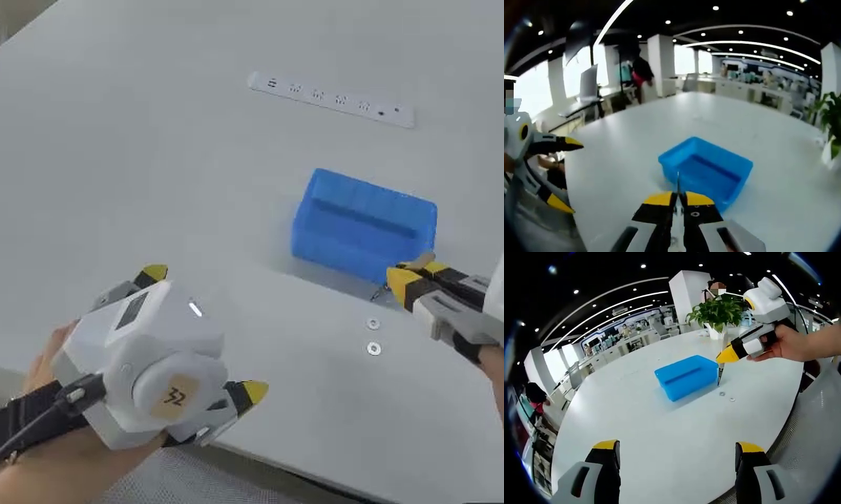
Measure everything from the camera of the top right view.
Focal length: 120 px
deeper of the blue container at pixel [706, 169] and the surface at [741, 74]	surface at [741, 74]
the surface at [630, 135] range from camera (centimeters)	44.8
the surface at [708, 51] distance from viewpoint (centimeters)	474.4
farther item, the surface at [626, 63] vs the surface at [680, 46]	surface at [680, 46]
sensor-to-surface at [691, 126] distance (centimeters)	49.2
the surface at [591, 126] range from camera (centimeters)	56.3
